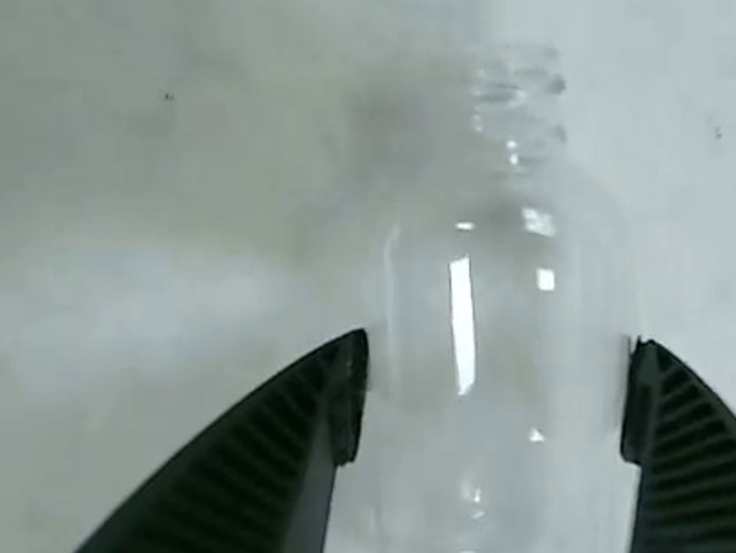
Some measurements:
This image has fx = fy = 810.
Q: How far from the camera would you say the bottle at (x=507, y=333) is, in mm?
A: It's about 141 mm away.
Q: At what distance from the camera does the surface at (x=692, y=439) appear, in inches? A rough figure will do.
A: Roughly 4 in from the viewpoint.
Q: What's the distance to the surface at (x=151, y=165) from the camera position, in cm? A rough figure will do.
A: Roughly 14 cm from the viewpoint.
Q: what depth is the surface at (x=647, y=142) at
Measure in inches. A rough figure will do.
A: 5 in or so.
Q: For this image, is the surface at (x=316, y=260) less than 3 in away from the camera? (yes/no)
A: No.
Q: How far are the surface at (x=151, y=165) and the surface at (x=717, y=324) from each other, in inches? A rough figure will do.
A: It's about 4 in.
